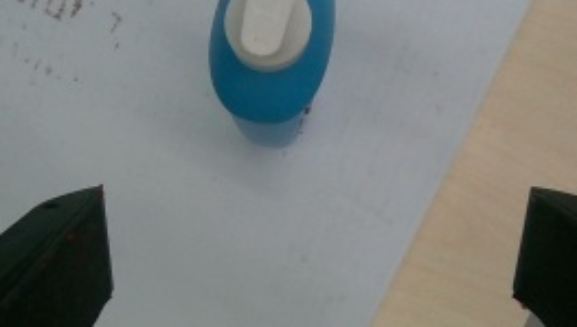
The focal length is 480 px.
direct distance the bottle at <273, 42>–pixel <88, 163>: 251 millimetres
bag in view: No
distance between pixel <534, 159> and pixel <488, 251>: 82 millimetres
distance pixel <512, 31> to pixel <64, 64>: 344 millimetres
